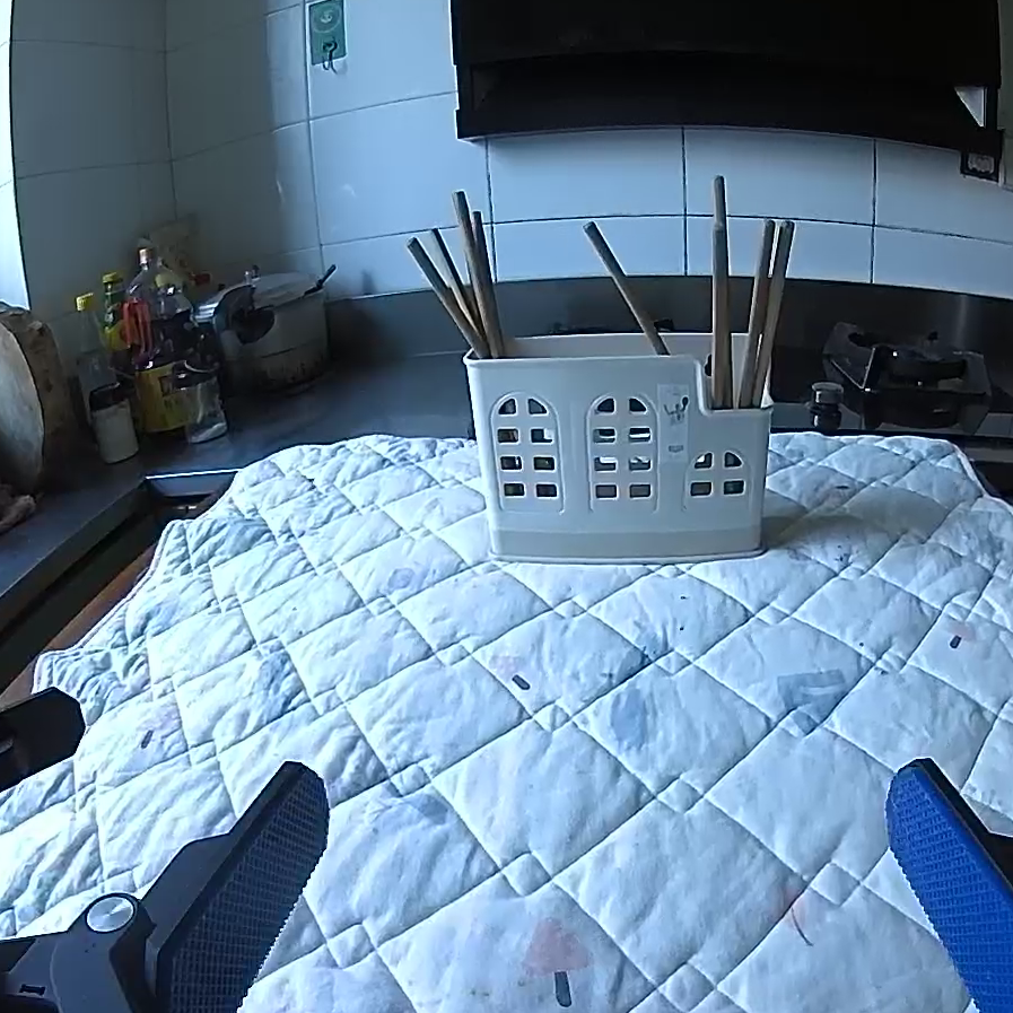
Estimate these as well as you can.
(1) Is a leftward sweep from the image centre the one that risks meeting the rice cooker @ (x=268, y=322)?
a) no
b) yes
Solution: b)
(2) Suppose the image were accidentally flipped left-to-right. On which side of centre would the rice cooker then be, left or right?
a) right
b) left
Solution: a)
